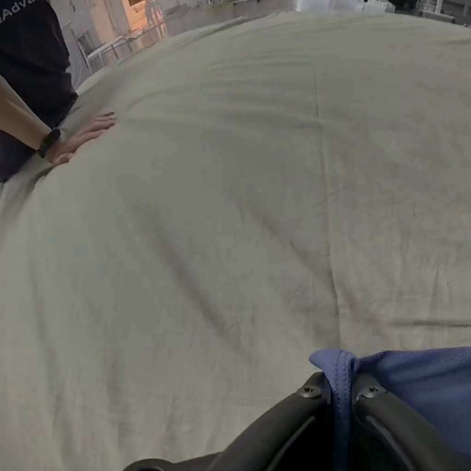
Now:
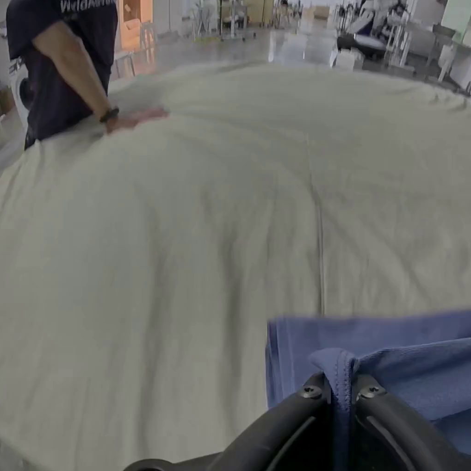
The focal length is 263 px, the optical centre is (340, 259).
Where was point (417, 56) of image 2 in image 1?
[452, 3]
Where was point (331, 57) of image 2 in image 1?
[357, 8]
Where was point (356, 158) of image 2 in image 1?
[437, 212]
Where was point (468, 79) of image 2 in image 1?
out of view
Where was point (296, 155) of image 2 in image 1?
[294, 217]
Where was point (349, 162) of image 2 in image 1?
[423, 226]
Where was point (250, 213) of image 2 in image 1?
[194, 439]
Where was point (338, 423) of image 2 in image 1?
on the gripper
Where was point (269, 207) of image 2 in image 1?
[230, 429]
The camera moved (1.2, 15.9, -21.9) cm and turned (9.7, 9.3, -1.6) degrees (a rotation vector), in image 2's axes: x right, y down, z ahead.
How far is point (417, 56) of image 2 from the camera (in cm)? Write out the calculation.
Same point in image 1: (452, 3)
Lens distortion: too large to triangulate
Depth by eye ≈ 397.2 cm
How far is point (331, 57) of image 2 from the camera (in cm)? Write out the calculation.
Same point in image 1: (357, 8)
Lens distortion: too large to triangulate
Depth by eye ≈ 296.0 cm
